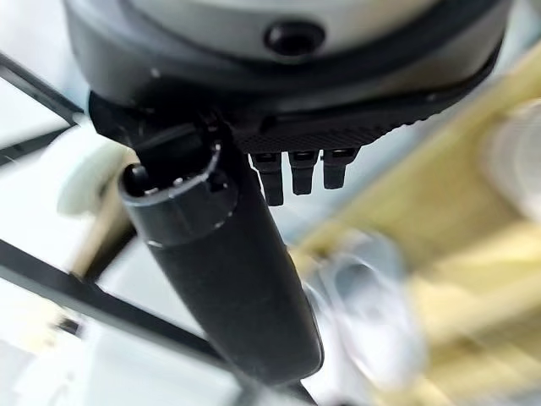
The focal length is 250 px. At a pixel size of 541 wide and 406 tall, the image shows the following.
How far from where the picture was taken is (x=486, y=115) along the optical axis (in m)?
0.296

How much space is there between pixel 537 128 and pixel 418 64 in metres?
0.297

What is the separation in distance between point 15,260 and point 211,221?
0.336 m

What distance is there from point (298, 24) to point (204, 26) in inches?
0.58

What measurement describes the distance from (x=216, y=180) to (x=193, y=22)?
27mm

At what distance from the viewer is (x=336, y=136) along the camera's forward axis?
67mm

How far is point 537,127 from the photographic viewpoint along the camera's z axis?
0.234 m

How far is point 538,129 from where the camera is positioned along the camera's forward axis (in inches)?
9.20

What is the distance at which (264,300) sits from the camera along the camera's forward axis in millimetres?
67

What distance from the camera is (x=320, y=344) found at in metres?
0.099

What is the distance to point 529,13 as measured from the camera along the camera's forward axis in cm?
25.5

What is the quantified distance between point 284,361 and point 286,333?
0.038 feet

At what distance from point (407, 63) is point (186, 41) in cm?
3.8

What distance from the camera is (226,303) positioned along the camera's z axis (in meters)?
0.064

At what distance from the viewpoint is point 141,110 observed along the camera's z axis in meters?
0.055

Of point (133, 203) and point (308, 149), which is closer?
point (133, 203)

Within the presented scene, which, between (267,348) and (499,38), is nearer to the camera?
(499,38)

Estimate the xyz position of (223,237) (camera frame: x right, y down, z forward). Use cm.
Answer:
(-1.0, 0.6, 5.6)

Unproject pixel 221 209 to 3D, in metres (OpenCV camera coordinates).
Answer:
(-0.011, 0.000, 0.054)

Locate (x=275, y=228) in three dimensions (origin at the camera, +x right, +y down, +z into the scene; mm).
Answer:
(1, 5, 70)

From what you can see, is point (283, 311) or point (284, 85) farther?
point (283, 311)
